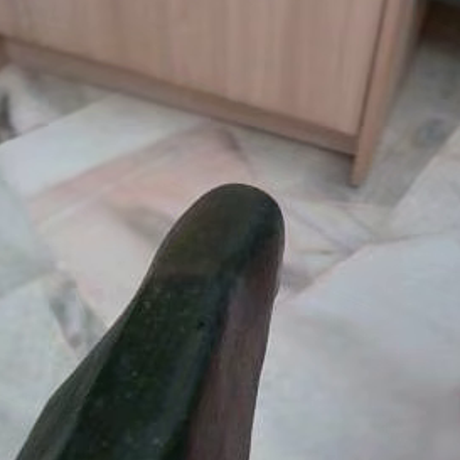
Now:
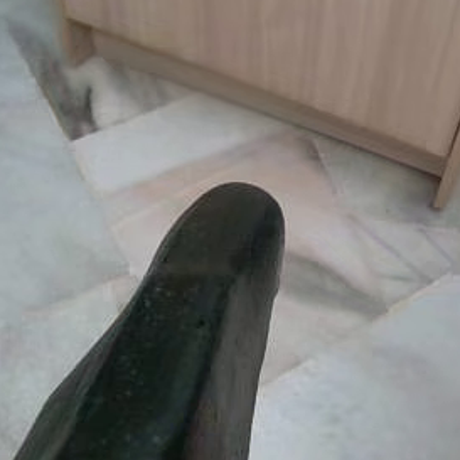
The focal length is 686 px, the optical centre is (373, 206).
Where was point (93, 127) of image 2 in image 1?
[12, 133]
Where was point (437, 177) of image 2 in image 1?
[350, 156]
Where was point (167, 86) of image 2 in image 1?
[85, 89]
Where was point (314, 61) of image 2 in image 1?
[223, 53]
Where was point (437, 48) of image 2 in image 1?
[336, 31]
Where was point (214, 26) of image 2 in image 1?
[123, 25]
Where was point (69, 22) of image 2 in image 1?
out of view
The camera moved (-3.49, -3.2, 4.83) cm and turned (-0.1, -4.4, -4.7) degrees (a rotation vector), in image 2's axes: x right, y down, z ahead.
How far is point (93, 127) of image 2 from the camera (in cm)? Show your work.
Match in image 1: (12, 133)
Lens distortion: small
Corrected for the turn = (12, 133) rotated by (0.1, 4.4, 4.7) degrees = (84, 108)
Shift in y = 108 − 127 = -19 px
Pixels from centre = 108 − 206 = -98 px
Depth = (focal length × move down − pixels from centre × move ahead) ÷ shift = (686 × (-3.2) − (-98) × 4.83) ÷ (-19) = (-2195.2 − (-473.34)) ÷ (-19) = -1721.86 ÷ (-19) = 90.6 cm
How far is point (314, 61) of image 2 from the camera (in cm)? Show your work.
Match in image 1: (223, 53)
Lens distortion: small
Corrected for the turn = (223, 53) rotated by (0.1, 4.4, 4.7) degrees = (290, 44)
Shift in x = 290 − 314 = -24 px
Pixels from centre = 290 − 373 = -83 px
Depth = (focal length × move right − pixels from centre × move ahead) ÷ shift = (686 × (-3.49) − (-83) × 4.83) ÷ (-24) = (-2394.14 − (-400.89)) ÷ (-24) = -1993.25 ÷ (-24) = 83.1 cm
